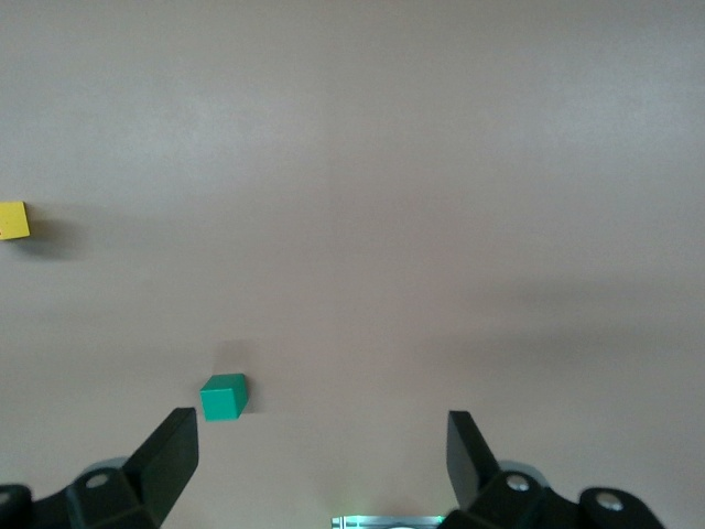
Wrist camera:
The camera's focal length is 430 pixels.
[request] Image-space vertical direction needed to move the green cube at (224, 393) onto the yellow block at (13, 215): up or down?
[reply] Up.
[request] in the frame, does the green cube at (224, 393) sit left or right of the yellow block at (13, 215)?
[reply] Right.
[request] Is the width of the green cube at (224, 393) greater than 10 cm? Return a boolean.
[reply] False
